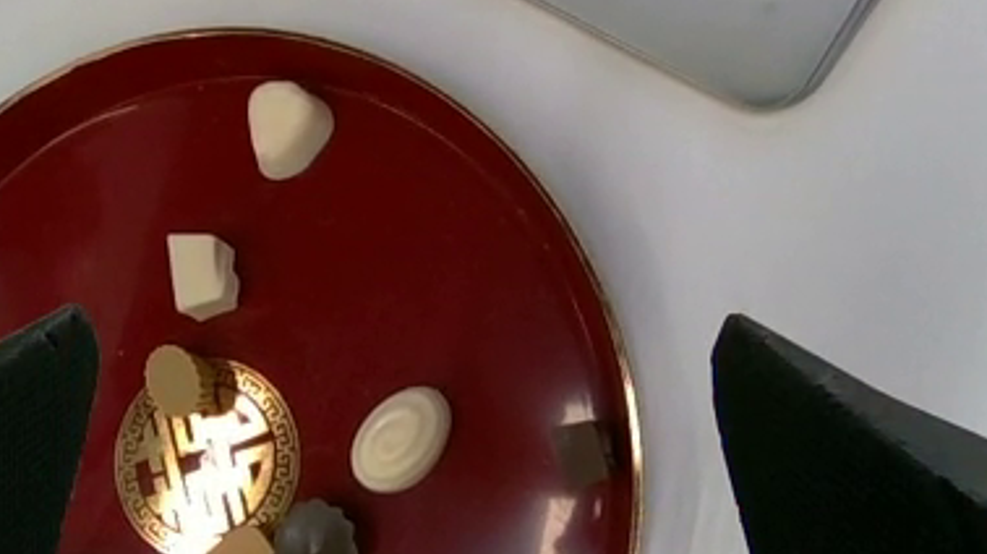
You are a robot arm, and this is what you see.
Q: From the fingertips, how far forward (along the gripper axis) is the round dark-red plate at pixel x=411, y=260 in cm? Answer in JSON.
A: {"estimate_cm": 13.4}
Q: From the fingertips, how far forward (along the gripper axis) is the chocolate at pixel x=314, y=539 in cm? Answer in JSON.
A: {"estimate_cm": 4.7}
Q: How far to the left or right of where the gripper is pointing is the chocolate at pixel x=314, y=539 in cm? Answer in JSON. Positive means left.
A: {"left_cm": 3.0}
